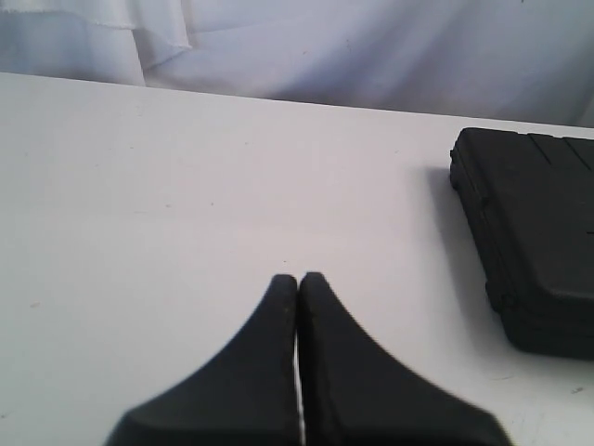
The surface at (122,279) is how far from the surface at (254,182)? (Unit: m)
0.178 meters
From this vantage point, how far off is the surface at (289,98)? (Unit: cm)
84.3 centimeters
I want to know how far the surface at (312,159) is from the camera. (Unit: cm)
54.2 centimeters
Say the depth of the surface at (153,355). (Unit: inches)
12.2 inches
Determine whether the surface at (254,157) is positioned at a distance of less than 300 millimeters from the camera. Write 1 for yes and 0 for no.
0
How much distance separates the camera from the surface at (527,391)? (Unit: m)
0.303 meters
